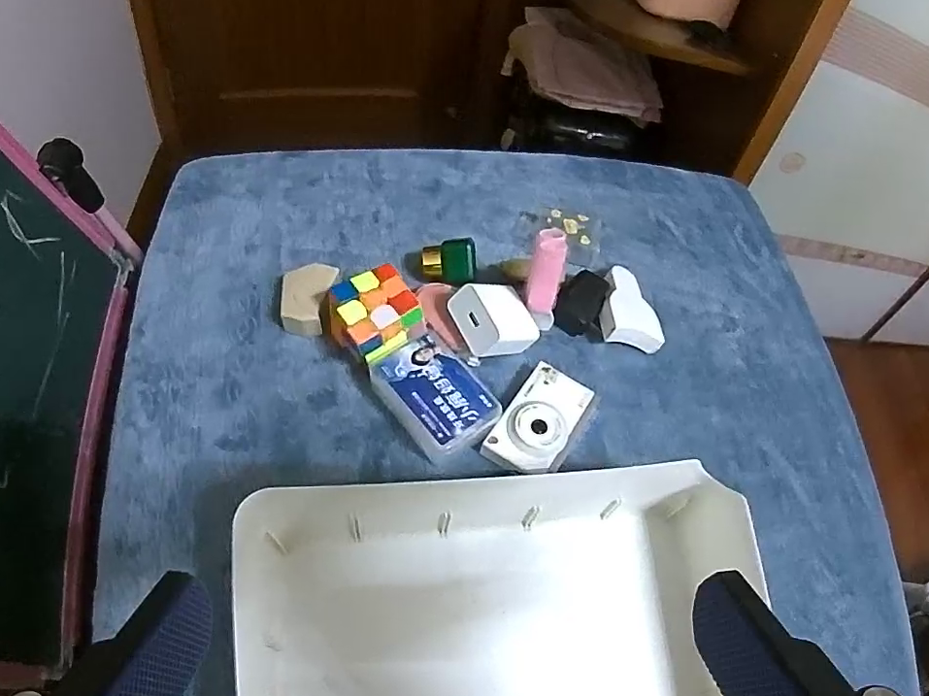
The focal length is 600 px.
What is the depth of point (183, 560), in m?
0.377
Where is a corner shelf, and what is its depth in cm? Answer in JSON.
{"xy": [640, 22], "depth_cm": 77.2}
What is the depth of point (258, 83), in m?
1.325
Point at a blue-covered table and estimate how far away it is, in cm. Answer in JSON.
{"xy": [213, 362], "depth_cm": 45.1}
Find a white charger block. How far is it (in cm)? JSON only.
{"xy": [491, 335], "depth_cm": 44.0}
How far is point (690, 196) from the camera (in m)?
0.609
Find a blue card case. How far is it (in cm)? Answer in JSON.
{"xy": [441, 406], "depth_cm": 41.8}
